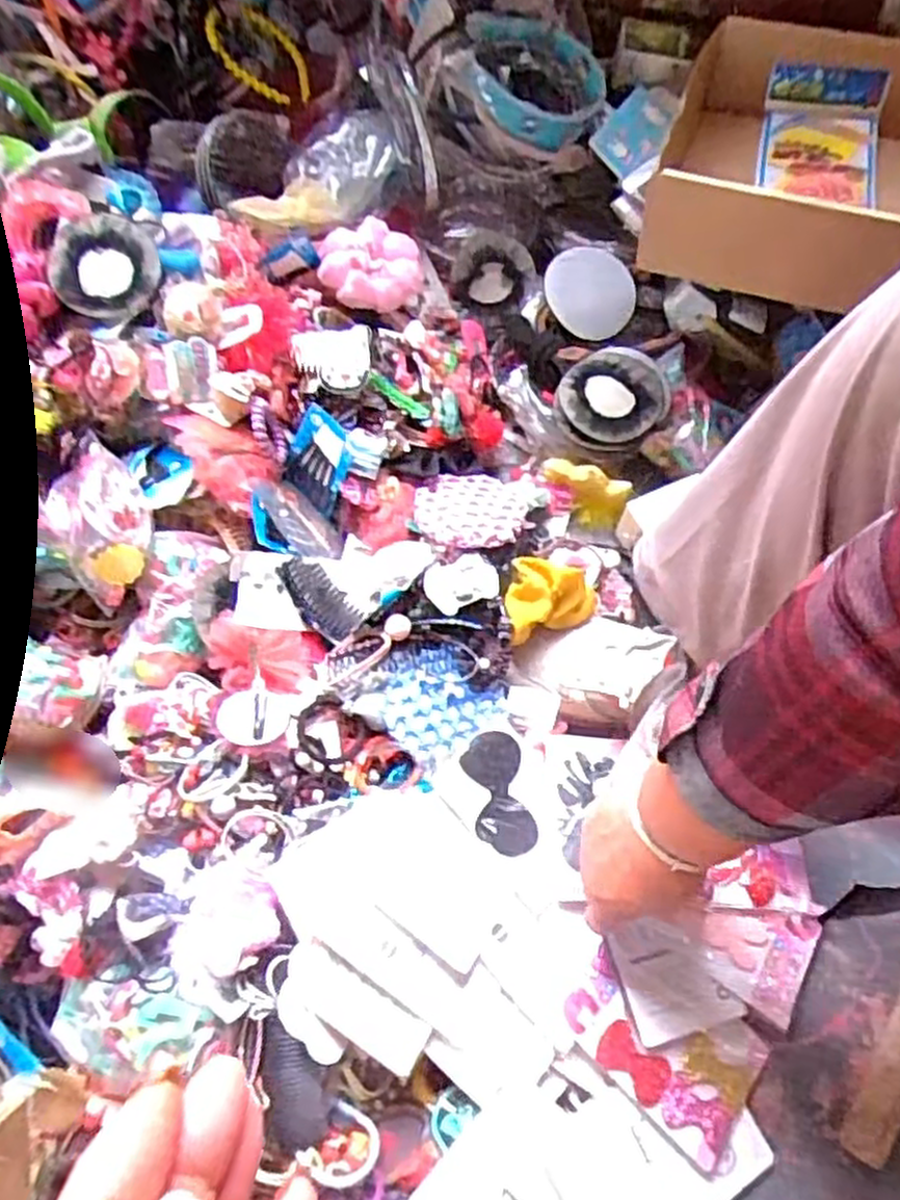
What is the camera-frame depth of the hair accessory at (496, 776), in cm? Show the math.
Opposite edges: (484, 732), (513, 858)
Actual size parallel to the image plane: about 9.7 cm
Size in pixels = sqrt((513 - 484)^2 + (858 - 732)^2) = 129 px
Focal length: about 800 px
Depth = focal length * actual size / size in pixels = 800 * 9.7 / 129 = 60.2 cm
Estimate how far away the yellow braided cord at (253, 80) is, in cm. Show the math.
Opposite edges: (208, 10), (310, 101)
Actual size parallel to the image plane: about 16.1 cm
Size in pixels = sqrt((310 - 208)^2 + (101 - 10)^2) = 137 px
Depth = focal length * actual size / size in pixels = 800 * 16.1 / 137 = 94.0 cm
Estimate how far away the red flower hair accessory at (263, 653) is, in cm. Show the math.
Opposite edges: (205, 633), (322, 660)
Actual size parallel to the image plane: about 9.6 cm
Size in pixels = sqrt((322 - 205)^2 + (660 - 633)^2) = 120 px
Depth = focal length * actual size / size in pixels = 800 * 9.6 / 120 = 64.0 cm
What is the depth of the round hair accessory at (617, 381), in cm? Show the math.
Opposite edges: (554, 396), (671, 396)
Actual size parallel to the image plane: about 10.9 cm
Size in pixels = 671 - 554 = 117 px
Depth = focal length * actual size / size in pixels = 800 * 10.9 / 117 = 74.5 cm
